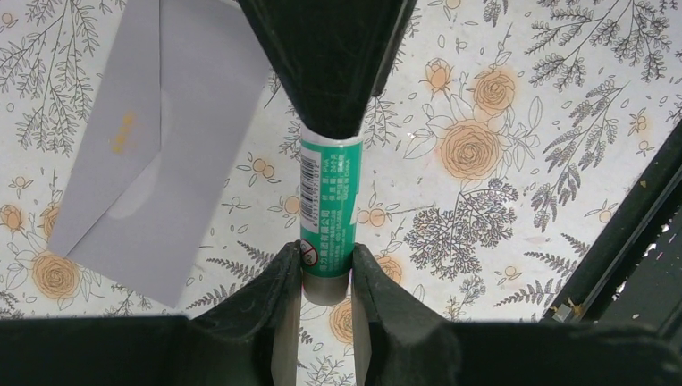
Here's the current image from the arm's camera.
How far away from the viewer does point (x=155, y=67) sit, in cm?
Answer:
26.9 centimeters
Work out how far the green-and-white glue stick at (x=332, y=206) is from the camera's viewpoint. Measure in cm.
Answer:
12.0 centimeters
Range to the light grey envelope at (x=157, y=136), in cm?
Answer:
27.5 centimeters
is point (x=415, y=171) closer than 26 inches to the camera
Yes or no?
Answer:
yes
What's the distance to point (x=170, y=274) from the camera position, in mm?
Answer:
288 millimeters
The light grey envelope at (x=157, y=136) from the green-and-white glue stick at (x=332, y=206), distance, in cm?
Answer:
20.7 centimeters
